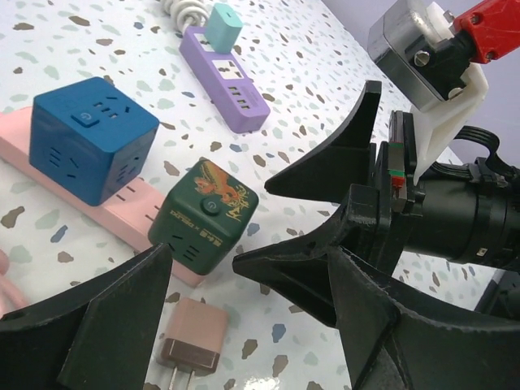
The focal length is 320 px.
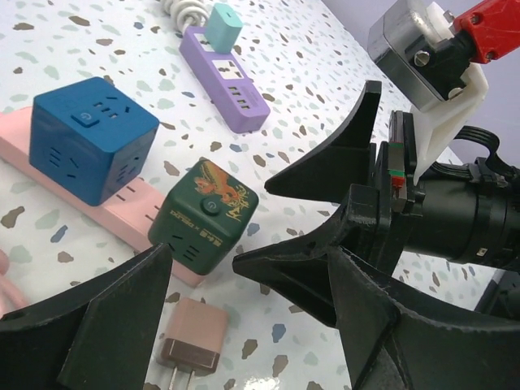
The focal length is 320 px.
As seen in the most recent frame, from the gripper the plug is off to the left.
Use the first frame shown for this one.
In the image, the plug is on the left.
